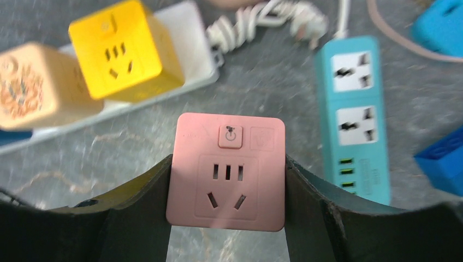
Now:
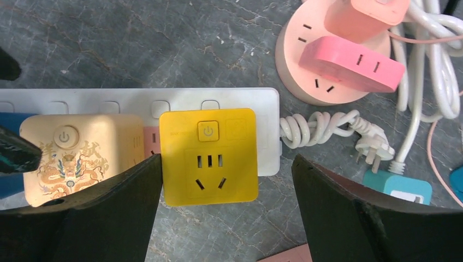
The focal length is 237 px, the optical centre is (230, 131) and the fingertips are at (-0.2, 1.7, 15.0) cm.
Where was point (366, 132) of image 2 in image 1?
[293, 12]
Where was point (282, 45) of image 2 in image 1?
out of view
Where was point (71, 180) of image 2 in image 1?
[20, 99]
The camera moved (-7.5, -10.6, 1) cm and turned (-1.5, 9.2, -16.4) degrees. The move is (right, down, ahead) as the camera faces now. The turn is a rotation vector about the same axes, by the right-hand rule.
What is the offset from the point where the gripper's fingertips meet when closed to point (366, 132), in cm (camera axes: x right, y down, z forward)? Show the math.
In image 1: (293, 12)
Lens distortion: small
With the camera's turn undone = (293, 12) rotated by (1.5, -9.2, 16.4) degrees = (285, 26)
Parallax in y = 26 - 132 = -106 px
Pixels from centre = 26 - 131 = -105 px
Depth = (focal length * move down - pixels from centre * move ahead) / parallax = (237 * (-10.6) - (-105) * 1) / (-106) = (-2512.2 - (-105)) / (-106) = -2407.2 / (-106) = 22.7 cm
Right of the camera: about 13.2 cm
Down from the camera: about 0.0 cm
From the fingertips = (right, down, depth) - fingertips = (13.2, 0.0, 22.7) - (-0.2, 1.7, 15.0) = (13.4, -1.7, 7.7) cm
Between the fingers? no
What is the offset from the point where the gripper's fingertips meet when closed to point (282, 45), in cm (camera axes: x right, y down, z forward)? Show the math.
In image 1: out of view, so can't triangulate
Depth by eye: about 21.0 cm
Right of the camera = (x - centre x) * depth / focal length = (282 - 230) * 21.0 / 237 = 4.6 cm
Down from the camera = (y - centre y) * depth / focal length = (45 - 131) * 21.0 / 237 = -7.6 cm
From the fingertips = (right, down, depth) - fingertips = (4.6, -7.6, 21.0) - (-0.2, 1.7, 15.0) = (4.8, -9.3, 6.0) cm
Between the fingers? no
